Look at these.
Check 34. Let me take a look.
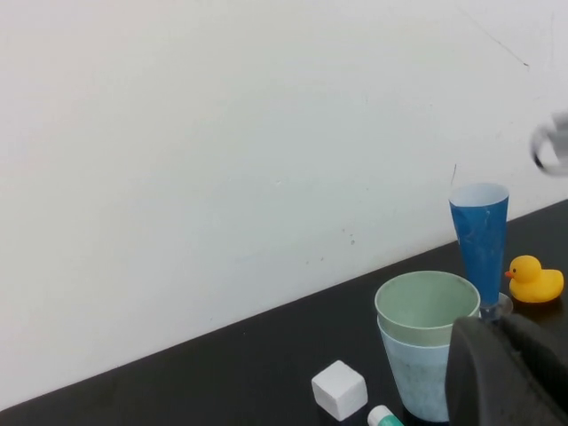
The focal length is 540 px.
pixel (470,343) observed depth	10.1 cm
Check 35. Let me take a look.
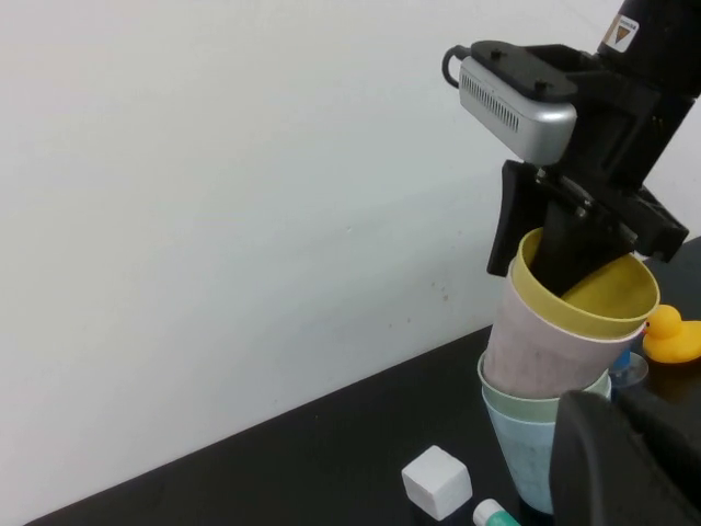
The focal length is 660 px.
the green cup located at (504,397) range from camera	39.6 cm
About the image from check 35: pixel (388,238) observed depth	63.6 cm
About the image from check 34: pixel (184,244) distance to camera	59.9 cm
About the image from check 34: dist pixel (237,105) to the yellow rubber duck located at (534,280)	36.1 cm
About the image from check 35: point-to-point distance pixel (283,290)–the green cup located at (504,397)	27.1 cm
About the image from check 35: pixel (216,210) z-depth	56.7 cm
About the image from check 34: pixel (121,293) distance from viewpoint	58.9 cm
